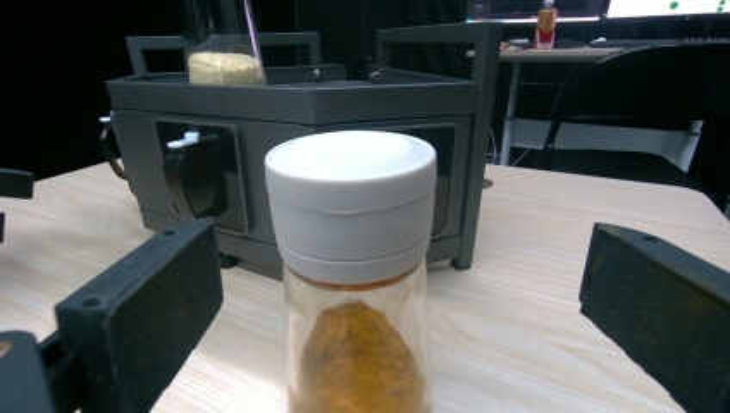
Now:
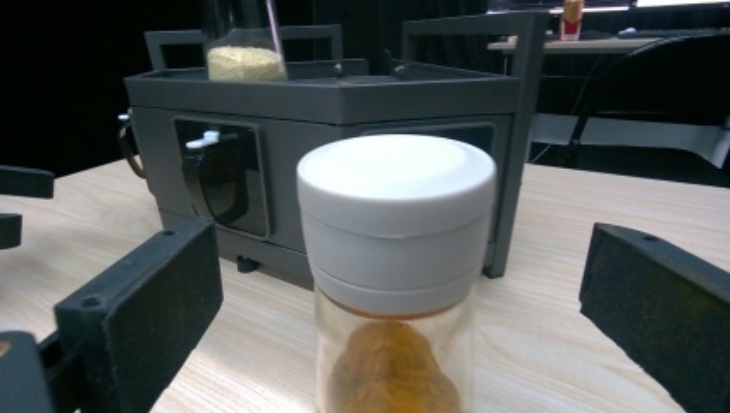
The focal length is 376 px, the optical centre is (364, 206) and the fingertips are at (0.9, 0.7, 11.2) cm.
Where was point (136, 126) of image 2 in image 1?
[118, 128]
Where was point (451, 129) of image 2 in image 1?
[418, 129]
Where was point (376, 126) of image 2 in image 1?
[346, 126]
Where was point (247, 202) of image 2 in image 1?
[226, 200]
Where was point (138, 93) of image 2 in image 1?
[120, 96]
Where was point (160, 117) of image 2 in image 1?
[142, 119]
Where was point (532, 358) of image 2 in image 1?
[492, 340]
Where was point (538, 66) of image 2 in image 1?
[493, 71]
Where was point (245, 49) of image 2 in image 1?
[225, 54]
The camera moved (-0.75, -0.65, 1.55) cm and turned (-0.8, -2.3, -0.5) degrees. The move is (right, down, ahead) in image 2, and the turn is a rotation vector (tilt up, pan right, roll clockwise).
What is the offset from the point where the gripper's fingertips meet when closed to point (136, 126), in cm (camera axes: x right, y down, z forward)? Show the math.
Same point in image 1: (118, 128)
Lens distortion: small
With the camera's turn undone = (118, 128) rotated by (0.8, 2.3, 0.5) degrees = (139, 122)
Parallax in y = 122 - 126 = -4 px, too small to triangulate
Depth ~ 29.1 cm
Right of the camera ~ -17.8 cm
Down from the camera ~ -6.3 cm
From the fingertips = (right, down, depth) - fingertips = (-17.8, -6.3, 29.1) - (0.9, 0.7, 11.2) = (-18.7, -7.0, 17.9) cm
Between the fingers? no
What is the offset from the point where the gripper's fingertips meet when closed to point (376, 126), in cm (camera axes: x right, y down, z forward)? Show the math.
Same point in image 1: (346, 126)
Lens distortion: small
With the camera's turn undone = (346, 126) rotated by (0.8, 2.3, 0.5) degrees = (362, 120)
Parallax in x = 362 - 376 = -14 px
Pixels from centre = 362 - 364 = -2 px
Depth = (focal length * move right - pixels from centre * move ahead) / parallax = (376 * (-0.75) - (-2) * 1.55) / (-14) = (-282 - (-3.1)) / (-14) = -278.9 / (-14) = 19.9 cm
Right of the camera = (x - centre x) * depth / focal length = (376 - 364) * 19.9 / 376 = 0.6 cm
Down from the camera = (y - centre y) * depth / focal length = (126 - 206) * 19.9 / 376 = -4.2 cm
From the fingertips = (right, down, depth) - fingertips = (0.6, -4.2, 19.9) - (0.9, 0.7, 11.2) = (-0.3, -4.9, 8.7) cm
Between the fingers? no
